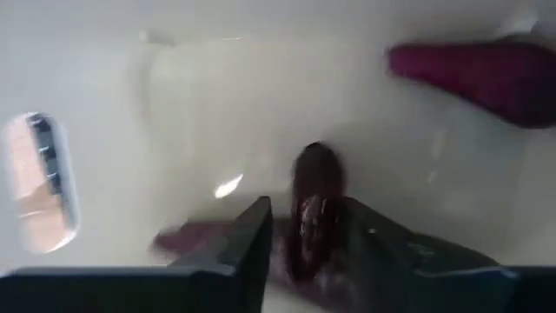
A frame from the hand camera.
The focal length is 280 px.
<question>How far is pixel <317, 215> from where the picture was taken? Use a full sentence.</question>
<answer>Pixel <317, 215> sits 0.097 metres from the camera.</answer>
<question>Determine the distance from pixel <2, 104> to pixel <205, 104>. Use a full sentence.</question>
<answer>A straight line from pixel <2, 104> to pixel <205, 104> would be 0.230 metres long.</answer>
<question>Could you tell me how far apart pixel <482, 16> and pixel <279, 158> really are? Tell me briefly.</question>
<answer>Straight-line distance, pixel <482, 16> to pixel <279, 158>: 0.103 metres.</answer>
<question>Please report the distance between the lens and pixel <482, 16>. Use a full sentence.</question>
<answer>The estimated depth of pixel <482, 16> from the camera is 0.105 metres.</answer>
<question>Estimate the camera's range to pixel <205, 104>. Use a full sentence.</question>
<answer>The camera depth at pixel <205, 104> is 0.162 metres.</answer>
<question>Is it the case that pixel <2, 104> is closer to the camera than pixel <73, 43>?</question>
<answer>No.</answer>
